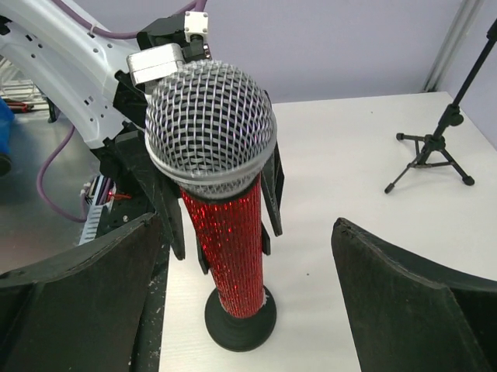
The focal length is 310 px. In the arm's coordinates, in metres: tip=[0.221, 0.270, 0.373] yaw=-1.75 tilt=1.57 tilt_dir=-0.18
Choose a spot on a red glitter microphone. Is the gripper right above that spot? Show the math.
Red glitter microphone: pixel (211, 132)
Spot straight below the gripper: (244, 222)
Offset right in the image ≈ -0.010 m
Offset up in the image ≈ 0.001 m
Image right, in the arm's axes = (cos(yaw), sin(yaw)) = (cos(-1.75), sin(-1.75)) = (-0.178, -0.984)
Image up, in the arm's axes = (-sin(yaw), cos(yaw)) = (0.984, -0.178)
Move = offset right · image right + offset up · image up = -0.010 · (-0.178, -0.984) + 0.001 · (0.984, -0.178) = (0.003, 0.010) m
New position = tip + move = (0.221, 0.270) + (0.003, 0.010) = (0.224, 0.280) m
Length of the move = √(0.003² + 0.010²) = 0.010 m
Lined up (within 0.02 m)? 0.010 < 0.02, so yes
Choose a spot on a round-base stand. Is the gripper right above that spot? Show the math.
Round-base stand: pixel (237, 335)
Spot straight below the gripper: (244, 222)
Offset right in the image ≈ -0.018 m
Offset up in the image ≈ 0.033 m (measured in the arm's xy plane; from this camera angle, the point appears below the landing spot)
Image right, in the arm's axes = (cos(yaw), sin(yaw)) = (cos(-1.75), sin(-1.75)) = (-0.178, -0.984)
Image up, in the arm's axes = (-sin(yaw), cos(yaw)) = (0.984, -0.178)
Move = offset right · image right + offset up · image up = -0.018 · (-0.178, -0.984) + 0.033 · (0.984, -0.178) = (0.036, 0.012) m
New position = tip + move = (0.221, 0.270) + (0.036, 0.012) = (0.257, 0.282) m
Length of the move = √(0.036² + 0.012²) = 0.038 m
Lined up (within 0.02 m)? 0.038 ≥ 0.02, so no
